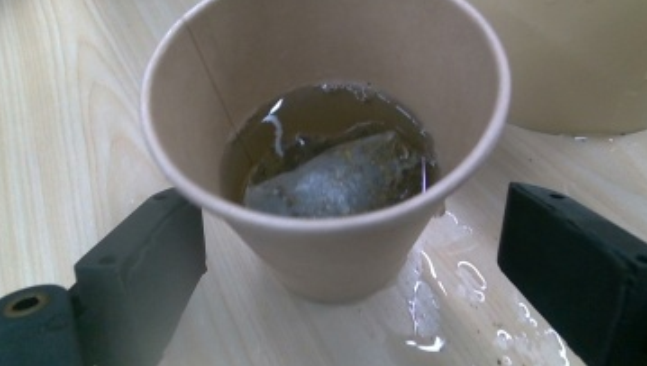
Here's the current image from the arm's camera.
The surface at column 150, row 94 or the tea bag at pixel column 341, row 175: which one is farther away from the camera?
It's the tea bag at pixel column 341, row 175.
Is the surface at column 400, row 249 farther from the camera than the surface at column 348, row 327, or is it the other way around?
Looks like the surface at column 348, row 327.
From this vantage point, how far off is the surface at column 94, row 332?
It's about 6.5 centimetres away.
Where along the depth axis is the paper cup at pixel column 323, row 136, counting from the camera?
It's roughly 11.8 centimetres from the lens.
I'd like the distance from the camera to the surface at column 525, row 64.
Depth: 14.4 centimetres.
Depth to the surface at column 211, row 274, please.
Depth: 14.2 centimetres.
